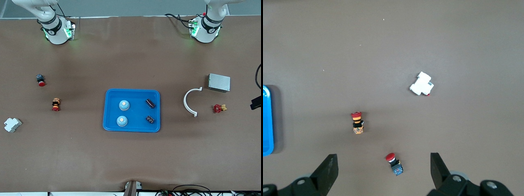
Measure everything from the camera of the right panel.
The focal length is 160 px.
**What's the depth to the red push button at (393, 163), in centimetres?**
58.8 cm

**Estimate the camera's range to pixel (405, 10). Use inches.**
22.9 in

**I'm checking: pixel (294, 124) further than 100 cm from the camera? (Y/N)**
N

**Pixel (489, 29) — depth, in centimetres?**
58.8 cm

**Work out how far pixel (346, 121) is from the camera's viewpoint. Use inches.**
23.7 in

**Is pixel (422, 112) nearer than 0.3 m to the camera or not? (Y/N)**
N

